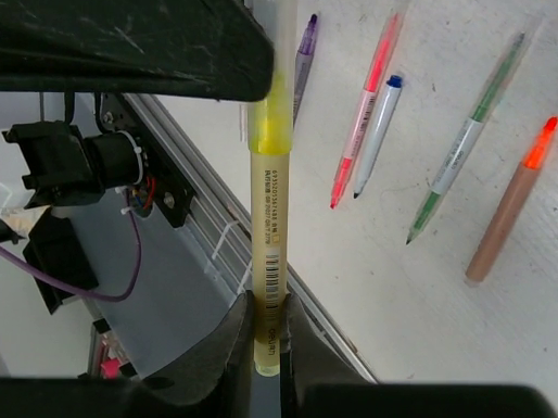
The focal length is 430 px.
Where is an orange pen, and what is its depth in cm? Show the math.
Location: (525, 175)
Opposite edges: (472, 283), (555, 117)
Size in the image = √((555 - 472)² + (283 - 117)²) = 186 px
True size ≈ 10.3 cm
Distance = focal length · true size / size in the image = 430 · 10.3 / 186 = 23.8 cm
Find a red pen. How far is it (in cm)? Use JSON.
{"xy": [393, 25], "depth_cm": 25.1}
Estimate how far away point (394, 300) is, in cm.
32.3
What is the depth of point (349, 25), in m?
0.276
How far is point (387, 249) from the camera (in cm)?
31.4
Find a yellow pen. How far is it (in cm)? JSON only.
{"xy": [270, 115], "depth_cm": 10.9}
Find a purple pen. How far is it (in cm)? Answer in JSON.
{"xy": [304, 55], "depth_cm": 30.0}
